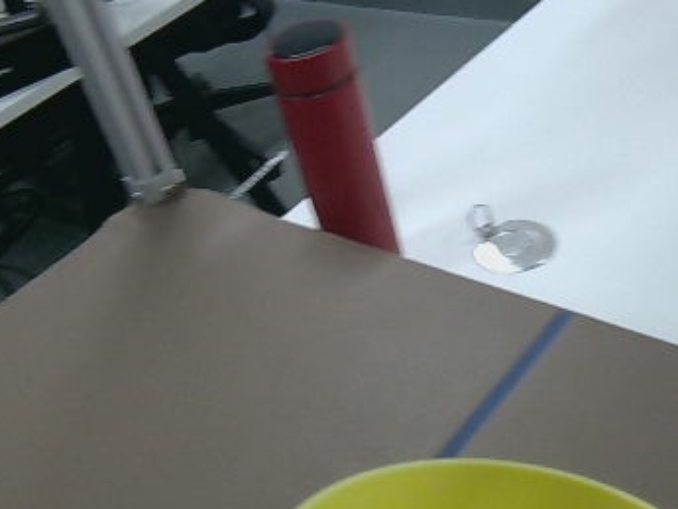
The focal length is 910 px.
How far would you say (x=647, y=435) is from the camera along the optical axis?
0.46 m

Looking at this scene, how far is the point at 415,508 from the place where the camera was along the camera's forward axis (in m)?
0.16

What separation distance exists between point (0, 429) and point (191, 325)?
0.14 meters

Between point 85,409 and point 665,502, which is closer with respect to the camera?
point 665,502

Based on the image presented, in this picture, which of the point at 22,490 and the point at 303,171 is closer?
the point at 22,490

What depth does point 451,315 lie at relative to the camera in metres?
0.58

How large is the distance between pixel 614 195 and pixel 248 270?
0.984 ft

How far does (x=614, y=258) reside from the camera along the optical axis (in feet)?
2.14

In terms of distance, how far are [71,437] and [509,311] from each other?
0.29 m

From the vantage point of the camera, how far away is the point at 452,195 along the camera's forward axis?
2.535ft

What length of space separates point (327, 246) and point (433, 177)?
163mm

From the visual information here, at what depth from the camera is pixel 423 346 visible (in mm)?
565

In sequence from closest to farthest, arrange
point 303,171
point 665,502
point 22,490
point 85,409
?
1. point 665,502
2. point 22,490
3. point 85,409
4. point 303,171

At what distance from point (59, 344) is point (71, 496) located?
6.02 inches

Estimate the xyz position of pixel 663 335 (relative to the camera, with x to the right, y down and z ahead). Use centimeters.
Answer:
(20.5, 5.1, 56.3)

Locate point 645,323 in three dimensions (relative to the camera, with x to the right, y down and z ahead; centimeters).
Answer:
(19.9, 4.4, 57.8)

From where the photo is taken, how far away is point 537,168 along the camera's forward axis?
0.79 metres

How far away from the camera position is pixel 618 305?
60.2 centimetres

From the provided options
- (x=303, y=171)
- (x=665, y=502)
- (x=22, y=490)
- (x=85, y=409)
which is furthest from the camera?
(x=303, y=171)

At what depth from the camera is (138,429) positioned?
579mm

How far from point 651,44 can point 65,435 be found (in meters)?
0.66

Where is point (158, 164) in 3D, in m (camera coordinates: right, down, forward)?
(-0.152, -0.076, 0.791)
